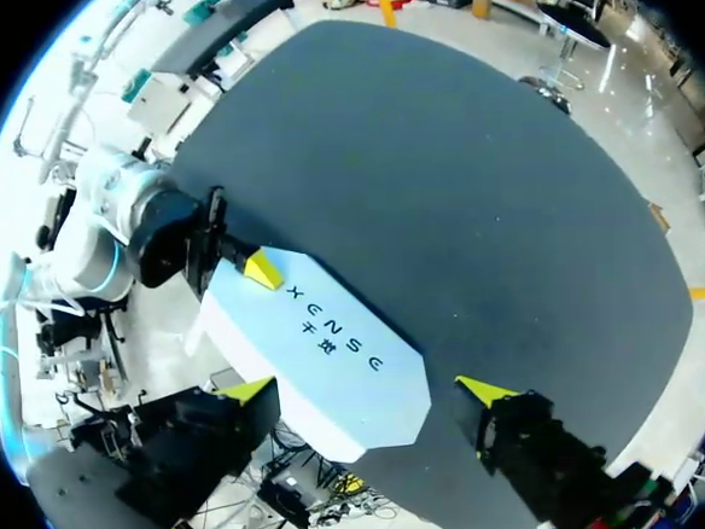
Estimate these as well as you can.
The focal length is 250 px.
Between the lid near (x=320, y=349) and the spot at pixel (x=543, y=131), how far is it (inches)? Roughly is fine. approx 18 inches
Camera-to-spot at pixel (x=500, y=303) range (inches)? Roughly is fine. 11 inches or so.
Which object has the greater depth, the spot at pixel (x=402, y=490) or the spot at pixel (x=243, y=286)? Farther: the spot at pixel (x=402, y=490)
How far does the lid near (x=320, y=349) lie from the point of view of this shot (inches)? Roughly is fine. Roughly 8 inches.
